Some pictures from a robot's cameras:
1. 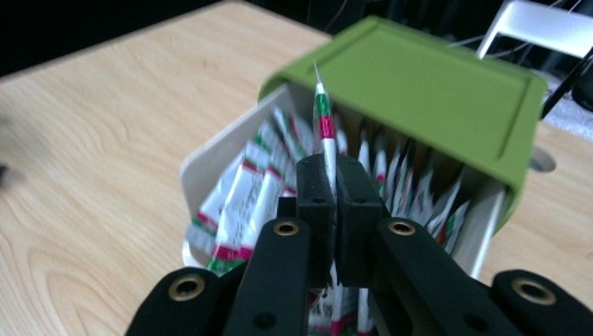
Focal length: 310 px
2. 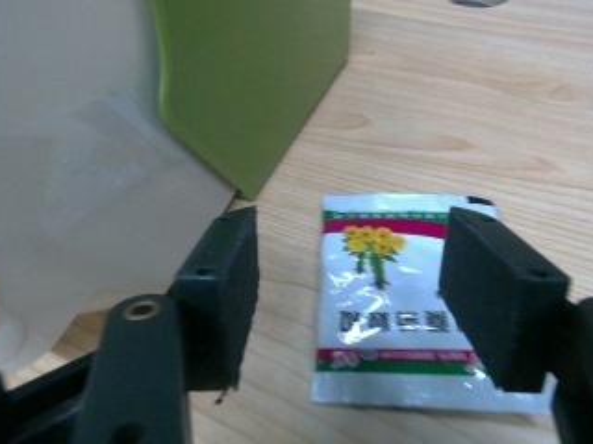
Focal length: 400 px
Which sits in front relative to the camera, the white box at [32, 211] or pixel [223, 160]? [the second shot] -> the white box at [32, 211]
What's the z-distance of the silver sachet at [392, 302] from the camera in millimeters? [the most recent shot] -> approximately 132 mm
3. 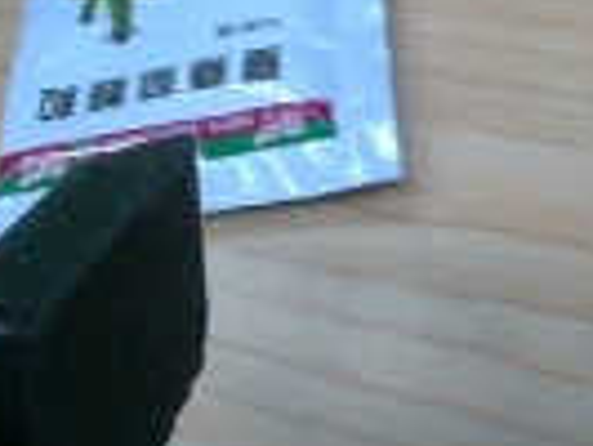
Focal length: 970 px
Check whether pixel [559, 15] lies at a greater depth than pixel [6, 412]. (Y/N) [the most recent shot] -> Y
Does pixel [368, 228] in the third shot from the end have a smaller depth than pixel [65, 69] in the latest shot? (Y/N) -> Y
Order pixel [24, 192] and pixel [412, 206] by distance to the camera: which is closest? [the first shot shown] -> pixel [412, 206]
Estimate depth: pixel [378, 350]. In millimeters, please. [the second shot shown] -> approximately 124 mm
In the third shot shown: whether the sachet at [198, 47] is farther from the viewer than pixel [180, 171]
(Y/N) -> Y
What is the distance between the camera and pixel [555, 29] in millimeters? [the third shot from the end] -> approximately 1298 mm
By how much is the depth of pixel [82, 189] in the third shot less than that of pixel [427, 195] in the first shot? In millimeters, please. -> 84 mm
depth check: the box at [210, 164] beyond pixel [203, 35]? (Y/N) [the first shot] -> N
